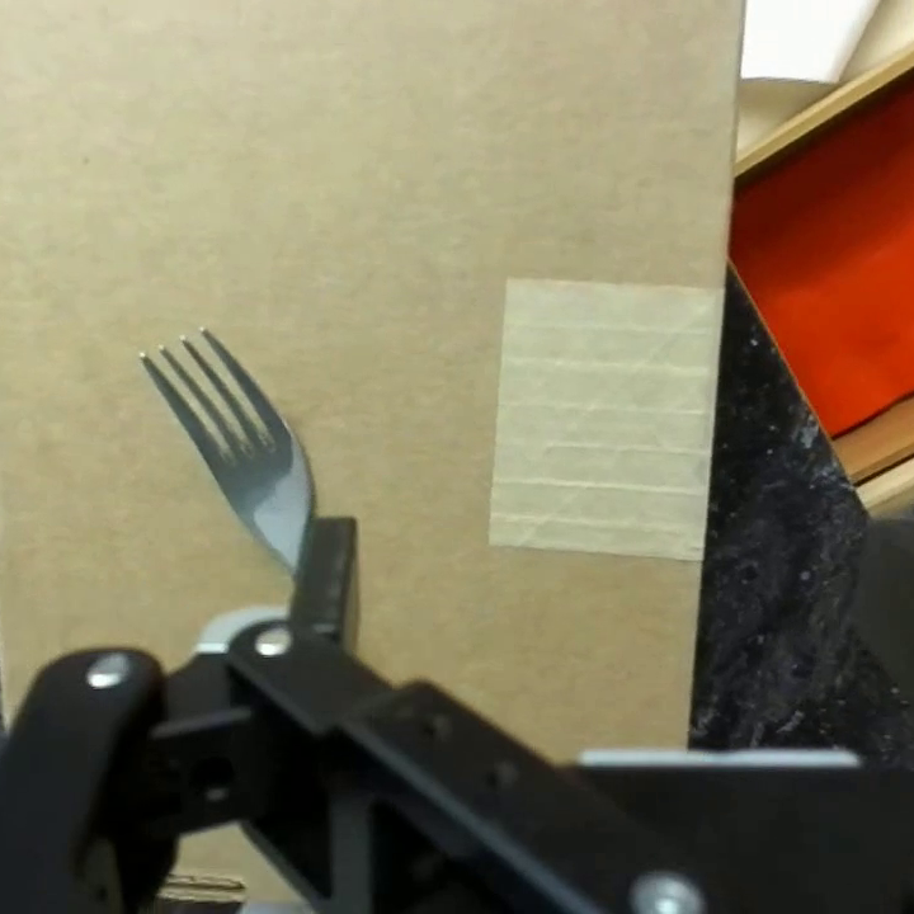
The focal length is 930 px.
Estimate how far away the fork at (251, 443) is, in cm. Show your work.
True size: about 2.6 cm
Endpoints: (210, 470), (285, 422)
Apparent size = sqrt((285 - 210)^2 + (470 - 422)^2) = 89 px
Distance from the camera = focal length * true size / apparent size = 930 * 2.6 / 89 = 27.2 cm
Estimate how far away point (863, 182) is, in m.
0.439
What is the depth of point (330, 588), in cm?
13.0
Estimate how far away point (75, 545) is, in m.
0.277
